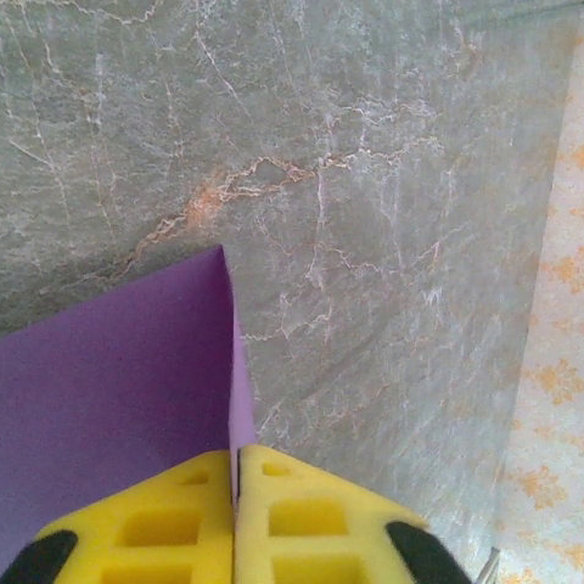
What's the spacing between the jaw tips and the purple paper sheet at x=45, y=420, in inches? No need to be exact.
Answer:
2 inches
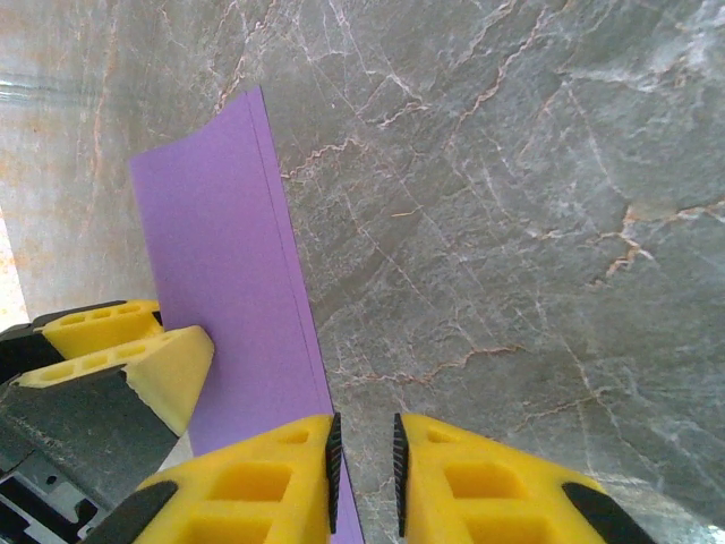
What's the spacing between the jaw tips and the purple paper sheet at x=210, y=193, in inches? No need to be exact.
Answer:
5 inches
